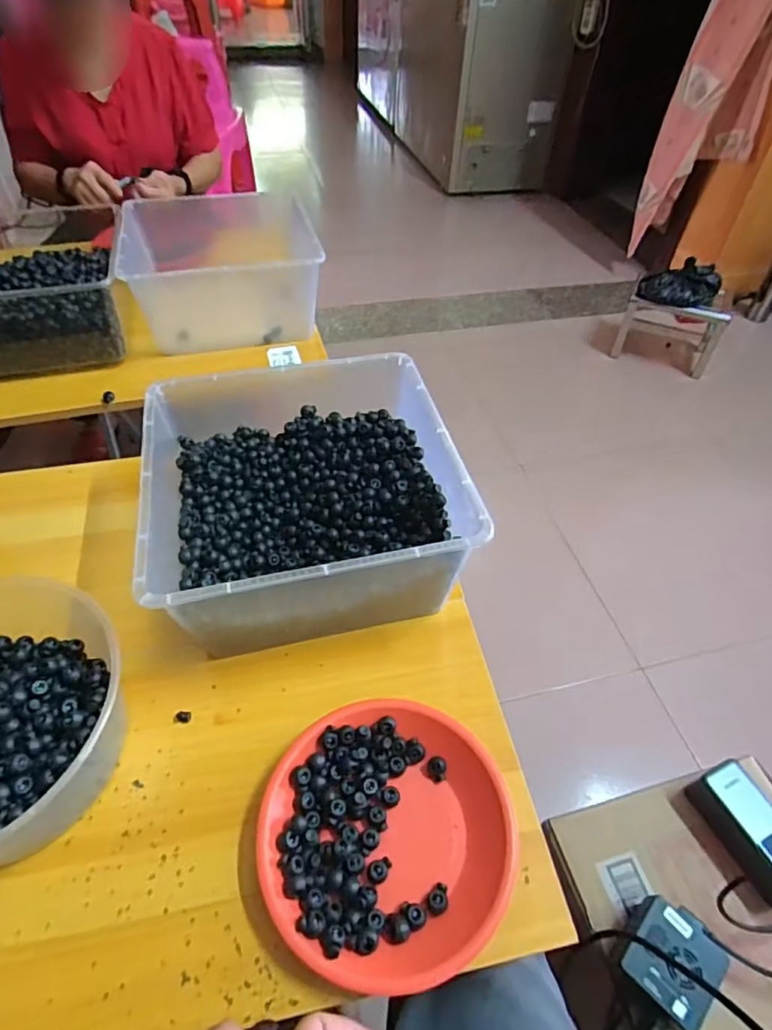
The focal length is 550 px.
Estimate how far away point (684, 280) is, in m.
1.402
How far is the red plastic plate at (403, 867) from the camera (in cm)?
44.5
